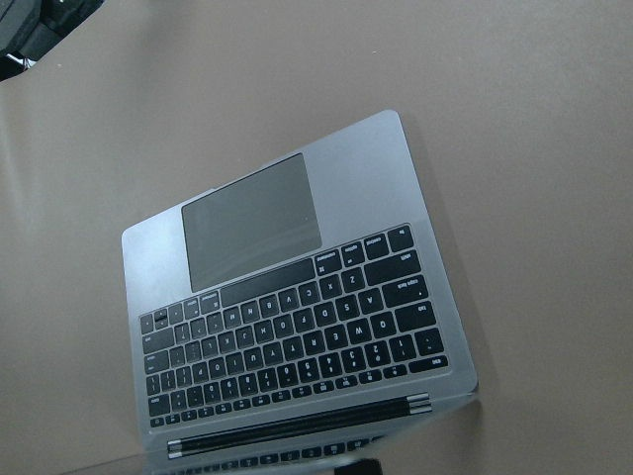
Query: Tell me how far into the scene the spot at (448,416) sits, measured from the camera.
A) 31.4 cm
B) 131.4 cm
C) 64.2 cm
D) 268.8 cm
Result: A
Query: distance from camera to the spot at (135,370)?
A) 13.5 cm
B) 24.6 cm
C) 45.1 cm
Result: C
Query: Could you estimate how far the spot at (439,348) is from the camera?
A) 14.9 cm
B) 31.7 cm
Result: B
Query: Give the depth of the spot at (457,401) relative to the camera.
A) 17.9 cm
B) 30.9 cm
Result: B
Query: Is the spot at (261,79) less than 30 cm from the camera?
A) No
B) Yes
Result: A
Query: Find the depth of the spot at (585,440).
A) 3.3 cm
B) 13.6 cm
C) 6.7 cm
D) 27.6 cm
Result: D
Query: What is the distance between the camera and the spot at (595,272)?
A) 46.4 cm
B) 28.7 cm
C) 75.0 cm
D) 121.1 cm
Result: B
